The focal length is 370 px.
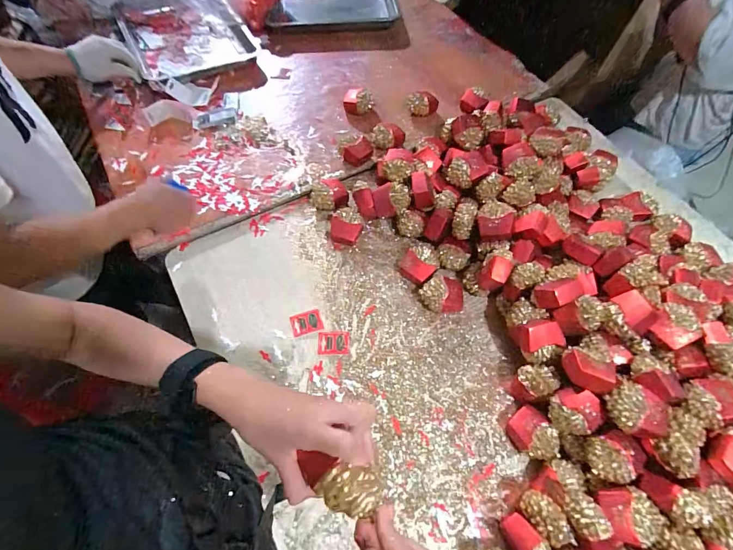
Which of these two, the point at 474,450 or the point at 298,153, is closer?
the point at 474,450

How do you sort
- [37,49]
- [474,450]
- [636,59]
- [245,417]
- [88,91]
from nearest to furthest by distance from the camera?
1. [245,417]
2. [474,450]
3. [37,49]
4. [88,91]
5. [636,59]

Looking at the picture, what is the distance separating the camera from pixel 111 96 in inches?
41.75

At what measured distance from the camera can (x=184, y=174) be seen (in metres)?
0.885

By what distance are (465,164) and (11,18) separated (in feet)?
4.345

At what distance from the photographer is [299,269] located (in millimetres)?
781

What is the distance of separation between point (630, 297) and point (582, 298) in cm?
8.8

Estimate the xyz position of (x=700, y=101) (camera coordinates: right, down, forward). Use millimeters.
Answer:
(912, -474, 1004)

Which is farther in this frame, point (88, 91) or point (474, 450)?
point (88, 91)

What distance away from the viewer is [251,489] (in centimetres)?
39.8

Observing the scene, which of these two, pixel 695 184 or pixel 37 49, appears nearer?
pixel 37 49

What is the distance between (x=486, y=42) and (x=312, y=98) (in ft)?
2.115

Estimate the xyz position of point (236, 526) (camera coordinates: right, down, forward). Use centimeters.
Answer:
(-12.3, 23.8, 34.7)

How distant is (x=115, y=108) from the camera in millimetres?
1018

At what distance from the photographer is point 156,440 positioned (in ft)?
1.068

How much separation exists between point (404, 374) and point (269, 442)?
0.399m

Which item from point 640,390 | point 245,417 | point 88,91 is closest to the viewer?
point 245,417

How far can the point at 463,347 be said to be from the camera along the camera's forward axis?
715mm

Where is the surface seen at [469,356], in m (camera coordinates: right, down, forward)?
(0.198, 0.157, 0.708)

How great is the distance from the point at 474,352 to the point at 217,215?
0.627 meters

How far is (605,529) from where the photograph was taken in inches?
19.26

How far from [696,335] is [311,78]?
1.140 m

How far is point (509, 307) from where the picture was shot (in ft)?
2.303
